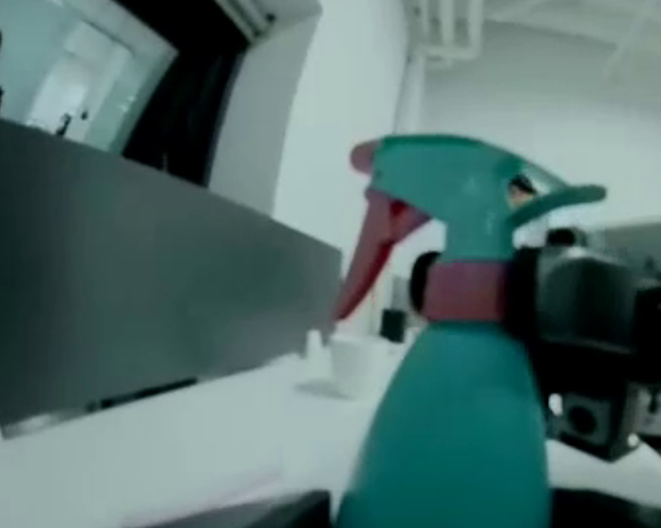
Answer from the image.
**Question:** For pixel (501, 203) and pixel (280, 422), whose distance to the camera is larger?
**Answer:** pixel (280, 422)

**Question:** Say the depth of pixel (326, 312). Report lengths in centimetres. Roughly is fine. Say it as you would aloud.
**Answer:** seventy centimetres

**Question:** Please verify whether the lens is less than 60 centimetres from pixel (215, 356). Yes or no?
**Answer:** yes

